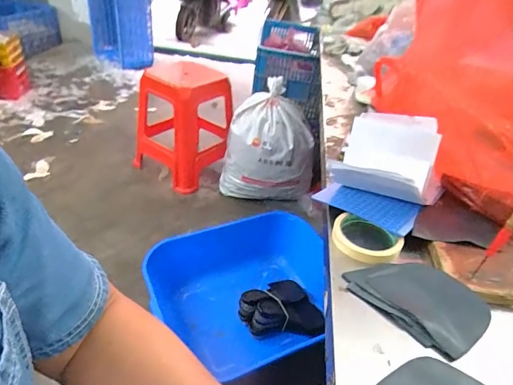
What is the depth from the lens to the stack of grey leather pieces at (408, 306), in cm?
44.2
